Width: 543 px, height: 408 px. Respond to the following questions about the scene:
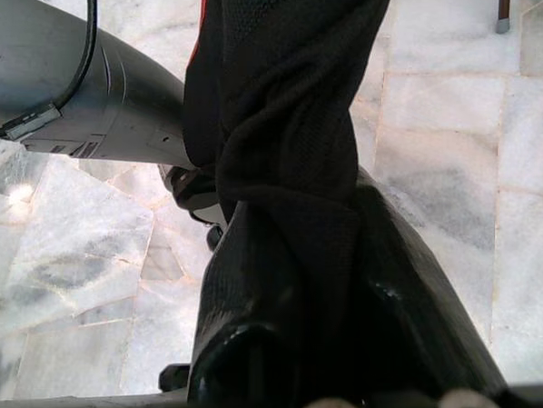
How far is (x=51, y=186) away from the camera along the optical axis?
3.538 ft

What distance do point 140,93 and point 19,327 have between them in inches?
36.86

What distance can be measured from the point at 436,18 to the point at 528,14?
8.14 inches

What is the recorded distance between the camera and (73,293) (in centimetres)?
92.4

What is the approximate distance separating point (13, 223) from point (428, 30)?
4.181ft

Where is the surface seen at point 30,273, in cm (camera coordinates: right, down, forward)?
(-64.8, 18.8, 97.4)

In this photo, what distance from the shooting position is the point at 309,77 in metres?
0.059

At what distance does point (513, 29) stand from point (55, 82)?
41.66 inches

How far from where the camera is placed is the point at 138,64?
0.264m

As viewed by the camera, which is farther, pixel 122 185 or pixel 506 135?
pixel 122 185

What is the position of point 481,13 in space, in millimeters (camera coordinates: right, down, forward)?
(541, -491, 943)

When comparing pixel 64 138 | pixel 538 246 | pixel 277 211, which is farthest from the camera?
pixel 538 246

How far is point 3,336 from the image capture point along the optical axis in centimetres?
92.0

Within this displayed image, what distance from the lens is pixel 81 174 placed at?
1.072 meters

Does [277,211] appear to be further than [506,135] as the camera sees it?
No

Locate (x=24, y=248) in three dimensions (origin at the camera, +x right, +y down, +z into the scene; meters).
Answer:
(-0.692, 0.124, 1.013)

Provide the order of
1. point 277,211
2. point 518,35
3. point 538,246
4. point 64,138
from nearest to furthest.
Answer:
point 277,211
point 64,138
point 538,246
point 518,35

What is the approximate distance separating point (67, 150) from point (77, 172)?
0.924 metres

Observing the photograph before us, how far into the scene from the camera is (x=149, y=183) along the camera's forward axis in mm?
1005

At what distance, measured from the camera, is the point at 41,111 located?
0.222 metres

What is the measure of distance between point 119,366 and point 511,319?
818 millimetres

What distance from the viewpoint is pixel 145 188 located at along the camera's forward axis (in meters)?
1.000
